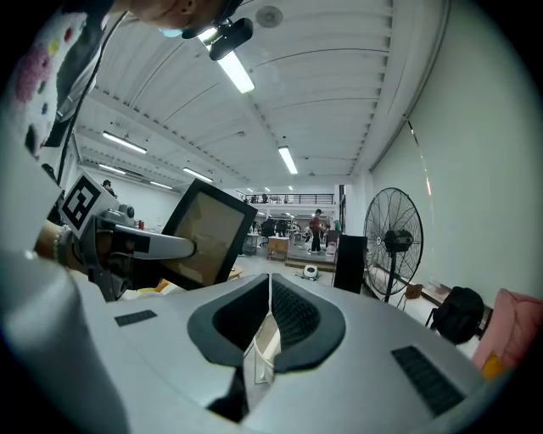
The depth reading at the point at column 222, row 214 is 0.6 ft.
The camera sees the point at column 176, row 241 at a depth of 0.4 ft.
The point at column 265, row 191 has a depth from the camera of 18.7 ft.
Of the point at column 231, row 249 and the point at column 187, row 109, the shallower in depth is the point at column 231, row 249.
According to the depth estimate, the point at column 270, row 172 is 13.9 ft from the camera.
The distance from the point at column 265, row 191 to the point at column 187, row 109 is 14.3 ft.
